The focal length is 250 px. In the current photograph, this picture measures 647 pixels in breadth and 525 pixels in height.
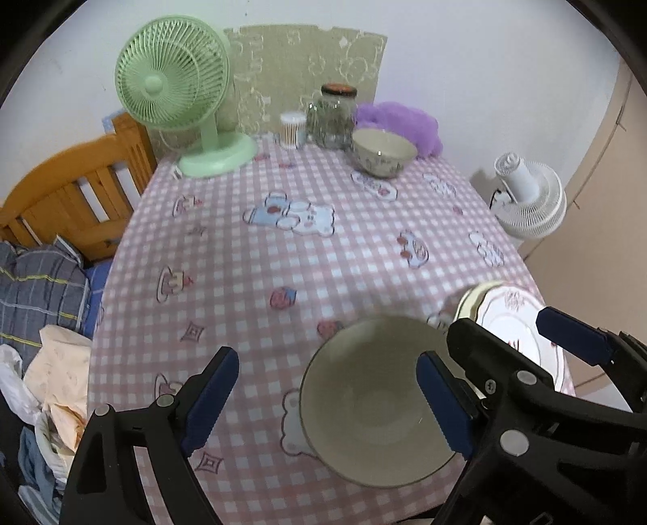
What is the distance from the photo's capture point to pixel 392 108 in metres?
0.45

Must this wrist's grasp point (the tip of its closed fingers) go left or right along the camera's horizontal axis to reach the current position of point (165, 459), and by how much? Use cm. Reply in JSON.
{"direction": "left", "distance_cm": 4.4}

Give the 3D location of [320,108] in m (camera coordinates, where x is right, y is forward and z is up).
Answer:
(-0.012, 0.405, 0.344)

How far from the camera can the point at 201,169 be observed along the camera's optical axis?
394 millimetres

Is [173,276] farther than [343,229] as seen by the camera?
No

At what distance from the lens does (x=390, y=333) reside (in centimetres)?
18.5

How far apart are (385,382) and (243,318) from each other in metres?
0.17

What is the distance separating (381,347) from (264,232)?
0.759ft

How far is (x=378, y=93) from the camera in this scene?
18.10 inches

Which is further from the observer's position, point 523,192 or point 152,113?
point 523,192

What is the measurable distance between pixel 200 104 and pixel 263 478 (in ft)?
1.55

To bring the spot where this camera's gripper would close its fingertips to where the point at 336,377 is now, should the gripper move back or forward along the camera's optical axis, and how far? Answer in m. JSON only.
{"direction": "forward", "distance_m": 0.040}

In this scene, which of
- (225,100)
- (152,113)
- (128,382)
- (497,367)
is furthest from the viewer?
(225,100)

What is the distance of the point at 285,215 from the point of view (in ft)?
1.16

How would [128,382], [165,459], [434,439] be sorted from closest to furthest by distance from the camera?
[165,459], [434,439], [128,382]

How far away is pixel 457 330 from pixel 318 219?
29.4 cm

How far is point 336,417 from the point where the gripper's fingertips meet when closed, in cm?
6.8

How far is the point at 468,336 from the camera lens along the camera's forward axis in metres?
0.09

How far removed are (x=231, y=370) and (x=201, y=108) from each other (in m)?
0.38

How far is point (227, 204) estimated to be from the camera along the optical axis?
14.18 inches

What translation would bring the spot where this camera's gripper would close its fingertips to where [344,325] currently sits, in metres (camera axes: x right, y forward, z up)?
(0.021, 0.140, -0.013)

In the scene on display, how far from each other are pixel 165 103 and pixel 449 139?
71.9 centimetres

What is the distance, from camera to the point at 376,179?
43.3 cm

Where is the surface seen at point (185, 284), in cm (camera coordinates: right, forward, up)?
(-17.7, 27.6, -0.3)

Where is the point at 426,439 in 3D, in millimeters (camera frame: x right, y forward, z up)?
(73, 145, -115)

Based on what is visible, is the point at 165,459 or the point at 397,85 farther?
the point at 397,85

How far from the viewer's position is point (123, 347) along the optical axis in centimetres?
21.9
